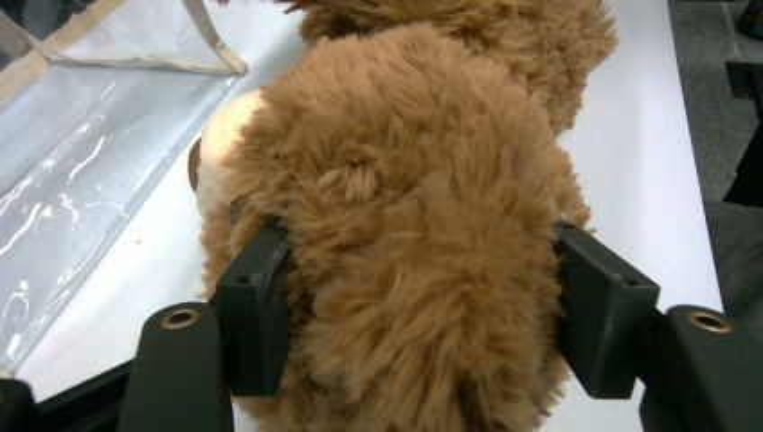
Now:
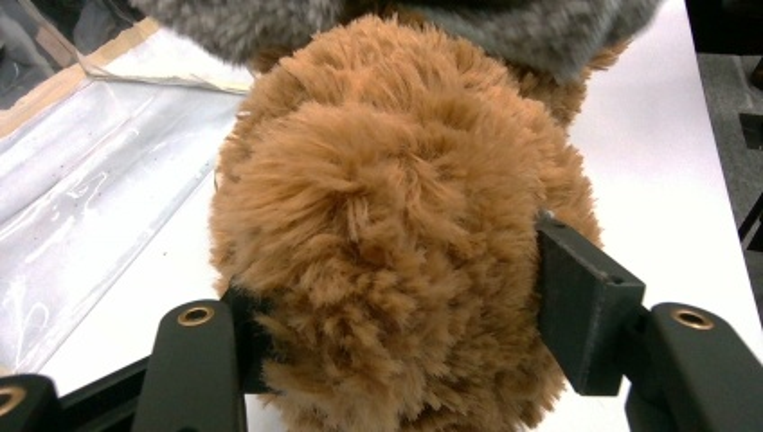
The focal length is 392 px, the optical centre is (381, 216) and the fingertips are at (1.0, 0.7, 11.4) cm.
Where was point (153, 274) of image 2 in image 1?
[129, 262]
